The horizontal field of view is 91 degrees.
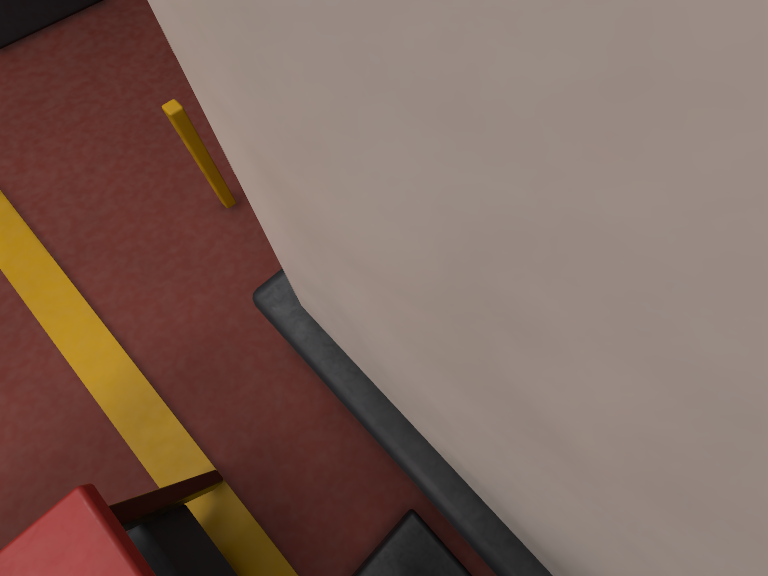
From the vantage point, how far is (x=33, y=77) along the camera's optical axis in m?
2.178

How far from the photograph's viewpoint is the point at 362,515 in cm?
154.9

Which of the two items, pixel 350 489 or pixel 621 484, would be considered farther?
pixel 350 489

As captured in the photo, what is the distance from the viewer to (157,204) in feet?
6.425

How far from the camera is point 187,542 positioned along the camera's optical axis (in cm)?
116.9

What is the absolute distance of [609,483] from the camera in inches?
10.37

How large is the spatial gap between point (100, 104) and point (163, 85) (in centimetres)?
35.5

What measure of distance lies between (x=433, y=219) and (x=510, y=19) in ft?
0.350

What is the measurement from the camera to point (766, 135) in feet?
0.252

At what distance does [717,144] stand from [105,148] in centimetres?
262.8

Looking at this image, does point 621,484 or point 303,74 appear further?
point 621,484

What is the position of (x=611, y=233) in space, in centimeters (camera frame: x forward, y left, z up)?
(12.1, -7.3, 1.8)

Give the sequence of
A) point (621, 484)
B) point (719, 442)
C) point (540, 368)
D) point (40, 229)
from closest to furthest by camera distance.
point (719, 442) < point (540, 368) < point (621, 484) < point (40, 229)

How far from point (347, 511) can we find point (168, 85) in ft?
8.122

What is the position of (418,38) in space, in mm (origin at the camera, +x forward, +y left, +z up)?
(127, -12, 84)

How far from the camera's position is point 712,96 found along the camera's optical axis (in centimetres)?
7.9

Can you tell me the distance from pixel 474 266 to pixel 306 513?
5.479 feet

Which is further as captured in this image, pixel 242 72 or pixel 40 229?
pixel 40 229

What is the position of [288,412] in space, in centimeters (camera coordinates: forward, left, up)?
(166.3, 42.0, -54.8)

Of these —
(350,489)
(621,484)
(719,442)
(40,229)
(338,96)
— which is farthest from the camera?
(40,229)

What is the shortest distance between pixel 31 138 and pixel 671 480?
2.909 m

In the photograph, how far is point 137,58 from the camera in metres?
2.271

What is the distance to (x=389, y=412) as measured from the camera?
42.11 inches
